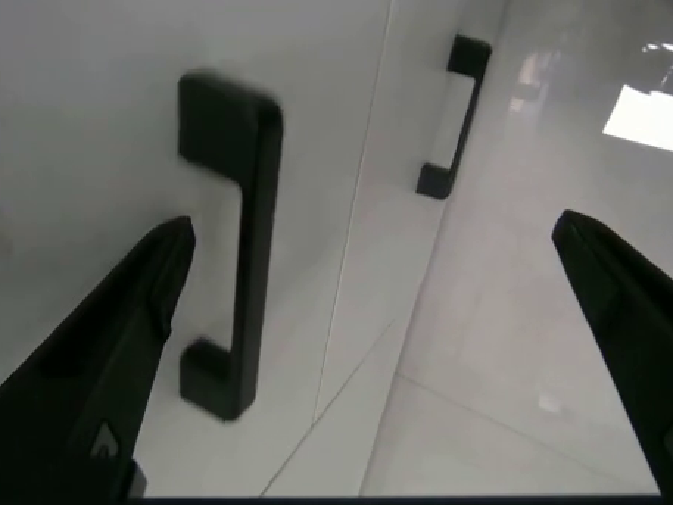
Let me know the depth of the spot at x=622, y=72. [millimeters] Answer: I'd say 414 mm.
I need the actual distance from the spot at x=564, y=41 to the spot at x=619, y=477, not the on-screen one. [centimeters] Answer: I'd say 49.4 cm.
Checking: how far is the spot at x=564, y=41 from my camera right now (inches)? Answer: It's about 16.7 in away.
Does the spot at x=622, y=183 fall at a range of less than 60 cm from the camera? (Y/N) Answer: Y
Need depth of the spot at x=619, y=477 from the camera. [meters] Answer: The spot at x=619, y=477 sits about 0.564 m away.
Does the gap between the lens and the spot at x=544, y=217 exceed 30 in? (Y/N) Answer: N
